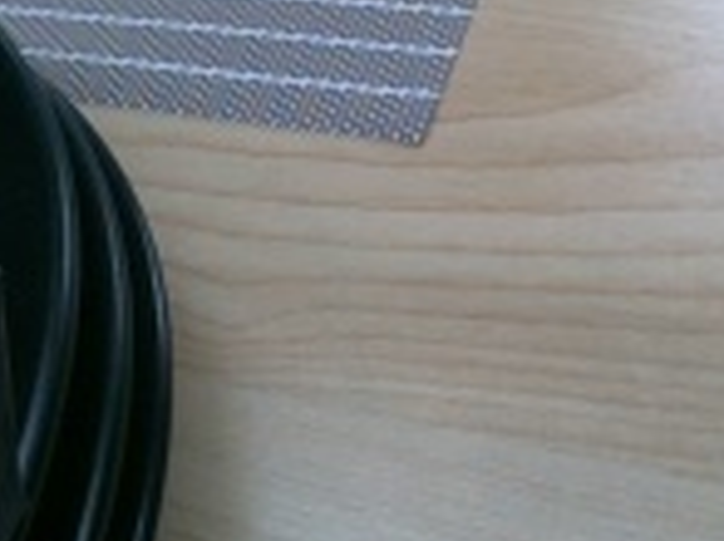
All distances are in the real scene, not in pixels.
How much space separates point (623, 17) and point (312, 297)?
8.7 cm

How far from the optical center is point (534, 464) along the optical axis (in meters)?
0.153

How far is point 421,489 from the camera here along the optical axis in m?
0.152

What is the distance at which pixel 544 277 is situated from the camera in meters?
0.173

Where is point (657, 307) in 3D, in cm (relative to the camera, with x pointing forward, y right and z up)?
(16.7, 4.5, -0.6)

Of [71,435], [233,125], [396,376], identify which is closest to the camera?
[71,435]

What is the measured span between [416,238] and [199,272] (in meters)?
0.037

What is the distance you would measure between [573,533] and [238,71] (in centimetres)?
11.5

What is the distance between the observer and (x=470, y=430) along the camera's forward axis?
6.19 inches

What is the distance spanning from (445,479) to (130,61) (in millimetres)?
116

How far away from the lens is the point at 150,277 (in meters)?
0.152

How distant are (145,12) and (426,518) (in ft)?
0.438

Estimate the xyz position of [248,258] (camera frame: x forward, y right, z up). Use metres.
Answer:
(0.183, -0.019, 0.002)

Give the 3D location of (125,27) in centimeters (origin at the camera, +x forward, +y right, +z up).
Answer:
(22.8, -5.1, 5.2)

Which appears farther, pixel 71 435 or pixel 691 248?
pixel 691 248

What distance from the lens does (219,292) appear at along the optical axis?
179 mm

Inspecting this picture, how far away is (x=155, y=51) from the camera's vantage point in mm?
221

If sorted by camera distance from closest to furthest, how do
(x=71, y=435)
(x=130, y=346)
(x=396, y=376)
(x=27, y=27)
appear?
1. (x=71, y=435)
2. (x=130, y=346)
3. (x=396, y=376)
4. (x=27, y=27)

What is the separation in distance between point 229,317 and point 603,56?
0.287 feet

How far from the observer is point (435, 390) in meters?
0.162

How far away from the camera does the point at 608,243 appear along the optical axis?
0.576ft

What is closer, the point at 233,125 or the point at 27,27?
the point at 233,125
